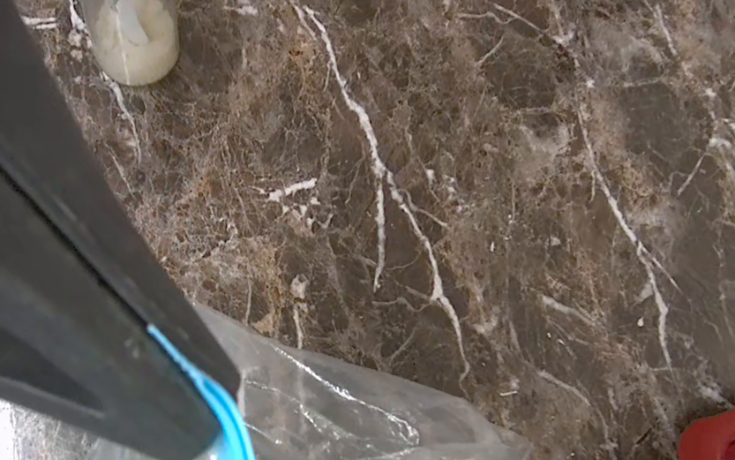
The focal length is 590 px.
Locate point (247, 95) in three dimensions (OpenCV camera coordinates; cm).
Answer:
(-9.6, -9.5, 47.2)

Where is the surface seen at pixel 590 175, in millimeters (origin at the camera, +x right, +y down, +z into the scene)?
(169, -35, 521)

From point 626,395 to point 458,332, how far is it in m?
0.130

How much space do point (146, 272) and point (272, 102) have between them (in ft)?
1.338

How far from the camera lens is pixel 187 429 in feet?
0.275

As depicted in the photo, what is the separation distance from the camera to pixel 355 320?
0.426 metres

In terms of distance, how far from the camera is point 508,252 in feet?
1.565

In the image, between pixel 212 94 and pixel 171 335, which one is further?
pixel 212 94

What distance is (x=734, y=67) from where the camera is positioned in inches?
23.52

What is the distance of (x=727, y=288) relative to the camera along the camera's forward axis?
51.3cm

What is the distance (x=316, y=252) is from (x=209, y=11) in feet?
0.672

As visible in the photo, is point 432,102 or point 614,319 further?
point 432,102

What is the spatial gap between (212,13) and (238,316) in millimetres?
235

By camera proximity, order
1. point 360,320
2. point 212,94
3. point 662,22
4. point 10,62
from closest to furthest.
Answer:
point 10,62 → point 360,320 → point 212,94 → point 662,22

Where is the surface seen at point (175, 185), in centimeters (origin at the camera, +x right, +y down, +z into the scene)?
(-14.3, -3.0, 42.9)

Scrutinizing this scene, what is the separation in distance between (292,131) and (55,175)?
1.320 feet

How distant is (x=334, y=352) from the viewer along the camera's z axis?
413mm

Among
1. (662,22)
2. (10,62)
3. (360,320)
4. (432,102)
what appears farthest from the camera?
(662,22)

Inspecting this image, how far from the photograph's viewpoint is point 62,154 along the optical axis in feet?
0.245

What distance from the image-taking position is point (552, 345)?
0.458 meters

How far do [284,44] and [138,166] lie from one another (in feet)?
0.496

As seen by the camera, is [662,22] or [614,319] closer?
[614,319]

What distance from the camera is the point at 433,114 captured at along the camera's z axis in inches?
19.93
